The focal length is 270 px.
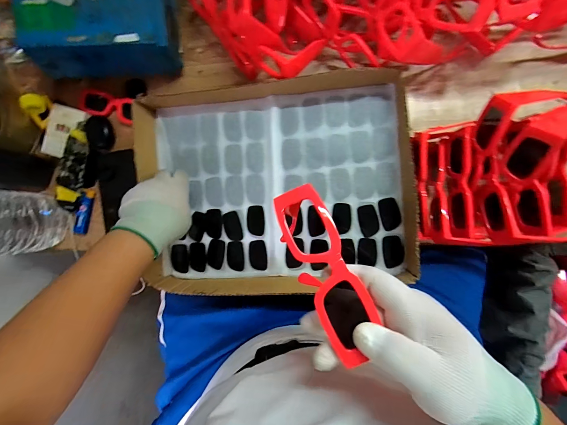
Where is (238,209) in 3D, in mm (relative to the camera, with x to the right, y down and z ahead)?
(-75, -5, 457)

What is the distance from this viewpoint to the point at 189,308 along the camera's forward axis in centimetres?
46.3

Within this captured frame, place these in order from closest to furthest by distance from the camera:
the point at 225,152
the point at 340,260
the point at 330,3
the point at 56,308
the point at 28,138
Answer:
the point at 340,260, the point at 56,308, the point at 330,3, the point at 225,152, the point at 28,138

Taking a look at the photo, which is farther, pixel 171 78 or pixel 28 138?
pixel 28 138

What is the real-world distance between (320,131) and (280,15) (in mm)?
166

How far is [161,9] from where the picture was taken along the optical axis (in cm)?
39.7

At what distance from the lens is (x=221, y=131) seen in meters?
0.461

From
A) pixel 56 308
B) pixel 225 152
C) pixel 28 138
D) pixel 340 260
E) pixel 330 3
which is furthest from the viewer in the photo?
pixel 28 138

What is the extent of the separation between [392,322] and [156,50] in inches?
18.62

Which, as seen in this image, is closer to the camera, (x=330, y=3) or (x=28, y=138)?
(x=330, y=3)

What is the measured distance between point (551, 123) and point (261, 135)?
1.190 feet

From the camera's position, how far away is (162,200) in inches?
14.82

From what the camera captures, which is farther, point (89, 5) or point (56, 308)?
point (89, 5)

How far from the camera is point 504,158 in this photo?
337 millimetres

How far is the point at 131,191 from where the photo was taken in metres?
0.371

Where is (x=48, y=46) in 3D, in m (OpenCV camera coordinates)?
(-0.318, -0.226, 0.371)

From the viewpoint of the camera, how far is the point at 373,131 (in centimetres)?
42.5

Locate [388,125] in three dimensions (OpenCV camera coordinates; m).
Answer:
(0.161, -0.134, 0.420)

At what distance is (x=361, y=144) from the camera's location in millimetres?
429

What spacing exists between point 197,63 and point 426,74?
384 millimetres

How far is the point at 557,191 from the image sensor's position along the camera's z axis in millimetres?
350

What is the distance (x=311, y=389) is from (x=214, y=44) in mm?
546

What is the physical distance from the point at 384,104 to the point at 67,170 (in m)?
0.543
